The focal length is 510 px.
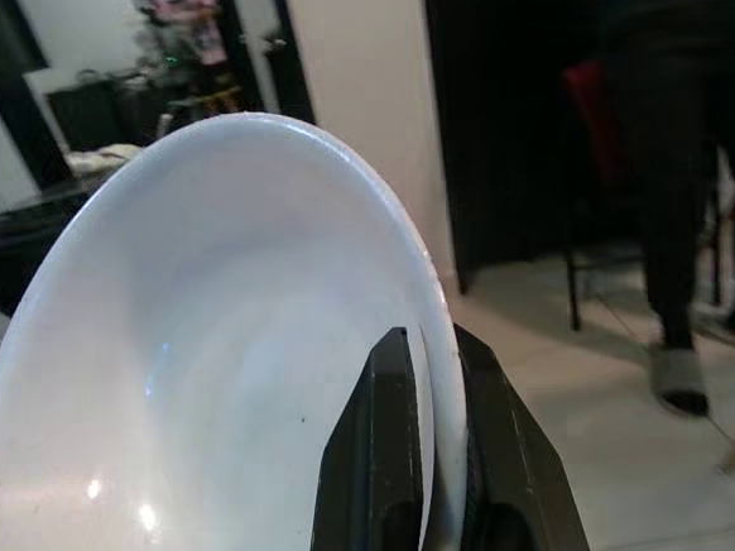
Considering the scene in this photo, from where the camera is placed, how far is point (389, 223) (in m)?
0.089

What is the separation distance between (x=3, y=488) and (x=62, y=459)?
0.014m

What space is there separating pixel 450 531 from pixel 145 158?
11.6cm

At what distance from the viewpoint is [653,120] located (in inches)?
36.70

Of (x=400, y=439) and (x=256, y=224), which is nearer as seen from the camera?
(x=400, y=439)

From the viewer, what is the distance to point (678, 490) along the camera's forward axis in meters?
0.895

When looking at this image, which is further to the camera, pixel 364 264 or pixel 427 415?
pixel 364 264

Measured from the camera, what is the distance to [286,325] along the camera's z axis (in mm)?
136

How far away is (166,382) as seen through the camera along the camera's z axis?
0.150m

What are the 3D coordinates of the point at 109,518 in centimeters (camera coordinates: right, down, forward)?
(-7.0, 6.6, 13.7)

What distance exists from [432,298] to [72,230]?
113mm

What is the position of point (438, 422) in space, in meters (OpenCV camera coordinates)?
(0.011, 0.022, 0.075)

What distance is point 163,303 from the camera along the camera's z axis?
15.2cm

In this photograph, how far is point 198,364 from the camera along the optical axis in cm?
14.8

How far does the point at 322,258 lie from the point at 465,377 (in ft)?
0.187

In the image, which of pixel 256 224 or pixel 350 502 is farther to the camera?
pixel 256 224

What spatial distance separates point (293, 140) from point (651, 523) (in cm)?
100.6

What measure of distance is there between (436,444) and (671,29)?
3.470ft

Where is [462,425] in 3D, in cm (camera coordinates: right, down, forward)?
(1.4, 2.2, 7.5)

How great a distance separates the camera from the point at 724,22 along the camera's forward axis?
0.868 m

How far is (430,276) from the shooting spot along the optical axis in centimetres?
8.5
